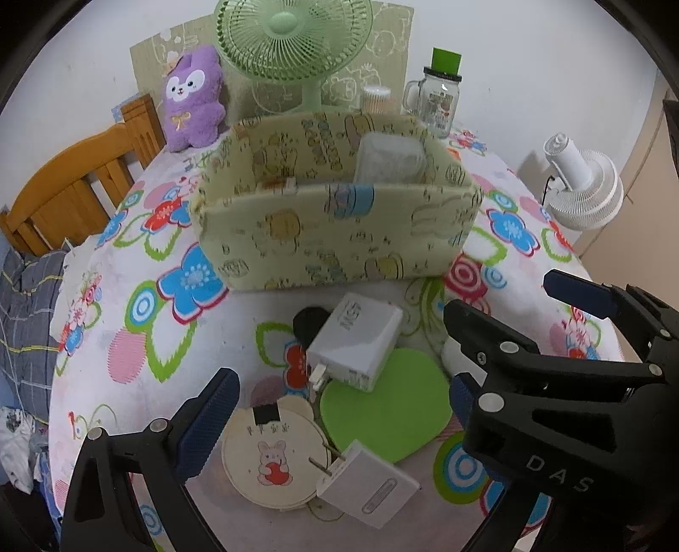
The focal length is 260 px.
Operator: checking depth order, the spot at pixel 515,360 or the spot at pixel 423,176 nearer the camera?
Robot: spot at pixel 515,360
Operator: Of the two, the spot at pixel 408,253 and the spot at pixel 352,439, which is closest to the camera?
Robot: spot at pixel 352,439
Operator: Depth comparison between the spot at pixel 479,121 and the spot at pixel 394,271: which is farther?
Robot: spot at pixel 479,121
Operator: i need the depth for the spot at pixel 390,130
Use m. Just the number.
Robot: 0.236
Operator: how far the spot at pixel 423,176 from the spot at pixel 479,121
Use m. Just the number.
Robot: 0.538
